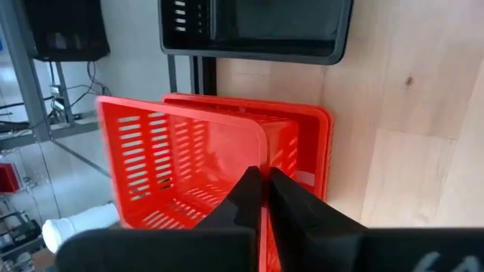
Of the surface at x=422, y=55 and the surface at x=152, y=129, the surface at x=422, y=55 is lower.
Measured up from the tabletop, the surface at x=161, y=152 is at 0.07 m.
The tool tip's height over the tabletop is 0.11 m.
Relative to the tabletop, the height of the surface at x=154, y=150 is 0.08 m.
